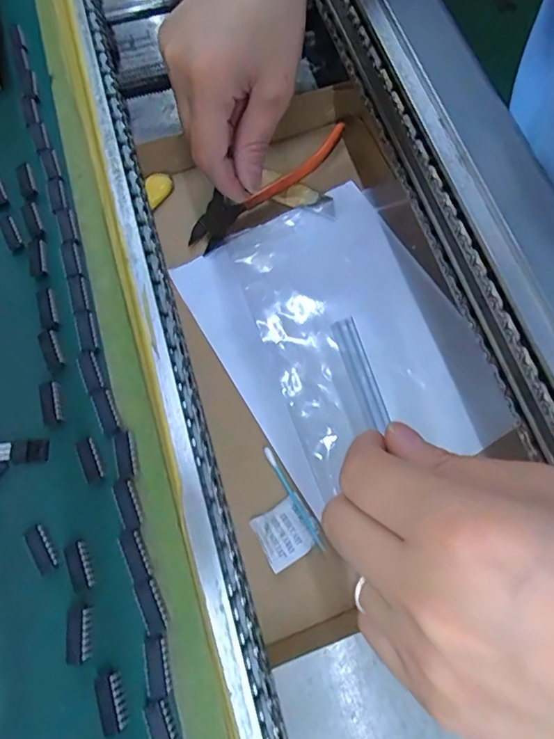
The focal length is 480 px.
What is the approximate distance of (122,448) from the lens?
197 mm

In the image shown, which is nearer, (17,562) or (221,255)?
(17,562)

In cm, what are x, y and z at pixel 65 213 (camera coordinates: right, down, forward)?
(-10.4, -7.7, 23.4)

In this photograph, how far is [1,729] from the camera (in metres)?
0.18

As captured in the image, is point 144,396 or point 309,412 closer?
point 144,396

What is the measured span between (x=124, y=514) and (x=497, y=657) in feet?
0.45

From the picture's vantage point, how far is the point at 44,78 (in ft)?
0.88

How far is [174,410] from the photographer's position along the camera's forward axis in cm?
21.6

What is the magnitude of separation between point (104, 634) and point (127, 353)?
11.3 centimetres

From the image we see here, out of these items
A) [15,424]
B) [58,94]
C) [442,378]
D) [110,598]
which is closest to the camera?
[110,598]

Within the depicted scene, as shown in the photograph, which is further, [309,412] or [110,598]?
[309,412]

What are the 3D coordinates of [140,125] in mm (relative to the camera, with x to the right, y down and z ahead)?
(-117, -210, 410)

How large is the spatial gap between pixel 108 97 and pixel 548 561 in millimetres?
317

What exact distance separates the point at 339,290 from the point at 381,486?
0.770ft

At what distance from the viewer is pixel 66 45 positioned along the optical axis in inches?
11.19

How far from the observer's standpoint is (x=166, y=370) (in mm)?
224

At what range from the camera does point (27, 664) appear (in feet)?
0.59

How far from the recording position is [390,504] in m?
0.14

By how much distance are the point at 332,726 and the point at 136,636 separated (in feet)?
0.54

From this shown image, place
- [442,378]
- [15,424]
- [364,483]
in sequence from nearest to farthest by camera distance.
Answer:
[364,483], [15,424], [442,378]

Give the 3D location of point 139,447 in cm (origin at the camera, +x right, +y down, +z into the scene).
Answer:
(-5.8, 3.3, 20.0)

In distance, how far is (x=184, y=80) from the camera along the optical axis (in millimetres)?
247

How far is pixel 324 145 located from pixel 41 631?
360mm
